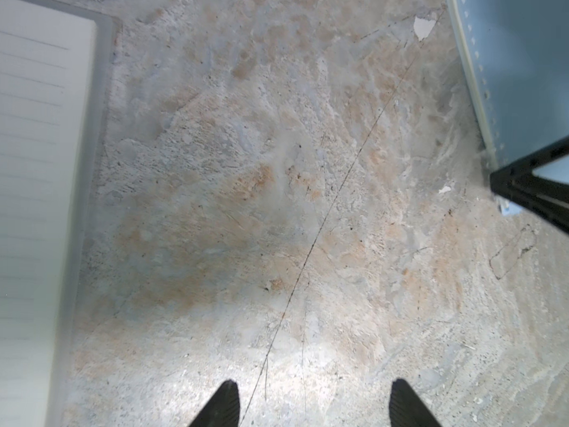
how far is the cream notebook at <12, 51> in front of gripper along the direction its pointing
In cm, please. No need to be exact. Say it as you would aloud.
nine centimetres
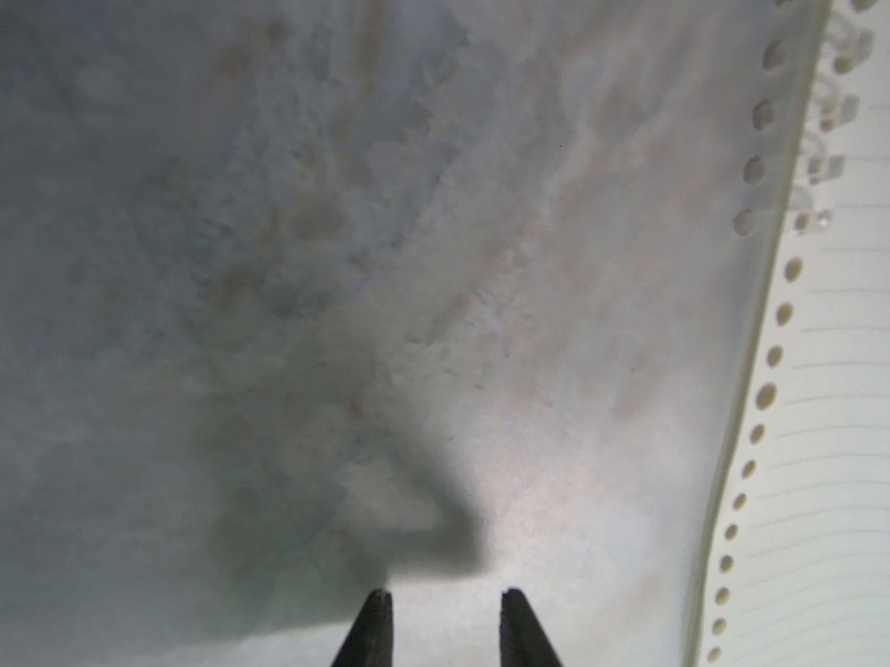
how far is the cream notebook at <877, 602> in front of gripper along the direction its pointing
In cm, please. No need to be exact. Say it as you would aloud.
four centimetres
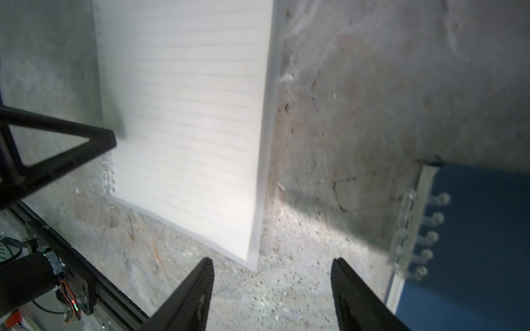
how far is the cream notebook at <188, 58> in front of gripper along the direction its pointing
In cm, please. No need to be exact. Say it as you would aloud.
nine centimetres
